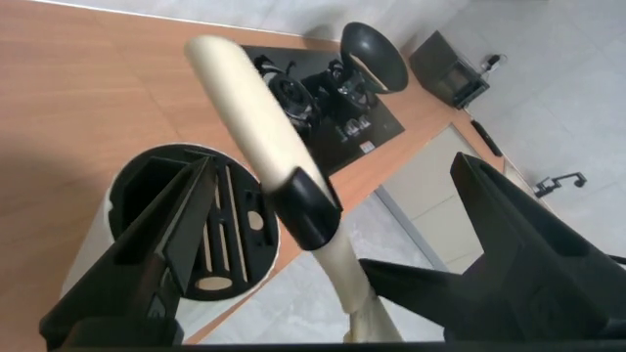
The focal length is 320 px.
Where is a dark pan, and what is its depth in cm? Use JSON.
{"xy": [378, 54], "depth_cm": 108.6}
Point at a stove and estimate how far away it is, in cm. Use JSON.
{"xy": [293, 92], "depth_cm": 77.6}
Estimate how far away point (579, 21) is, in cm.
147.2
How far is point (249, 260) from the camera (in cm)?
25.6
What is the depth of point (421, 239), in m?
2.145
